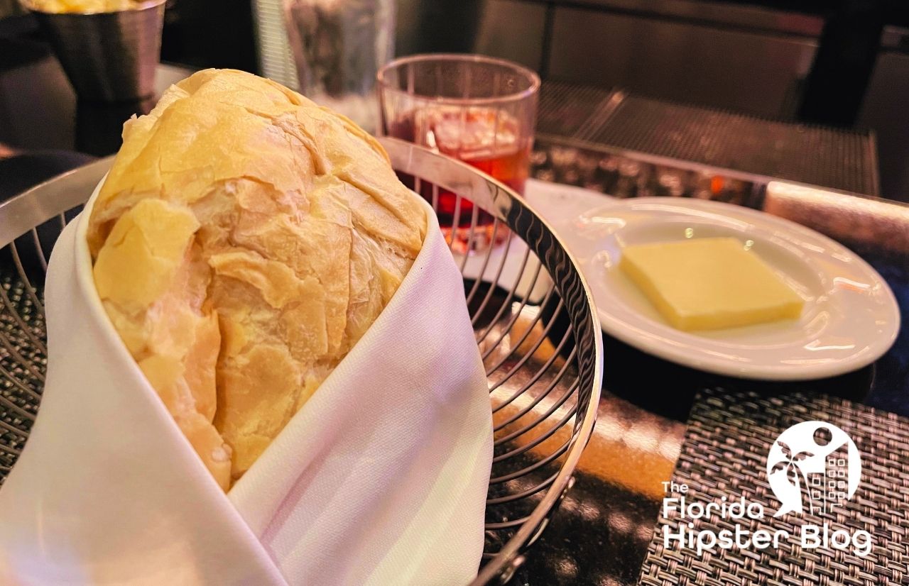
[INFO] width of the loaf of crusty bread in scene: 12.5cm.
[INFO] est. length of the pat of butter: 8.6cm.
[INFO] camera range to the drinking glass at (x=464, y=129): 48.7cm.
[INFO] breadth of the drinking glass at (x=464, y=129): 7.8cm.
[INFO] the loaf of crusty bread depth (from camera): 30.2cm.
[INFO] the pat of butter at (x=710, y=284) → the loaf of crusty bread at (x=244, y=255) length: 23.5cm.
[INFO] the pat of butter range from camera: 45.0cm.
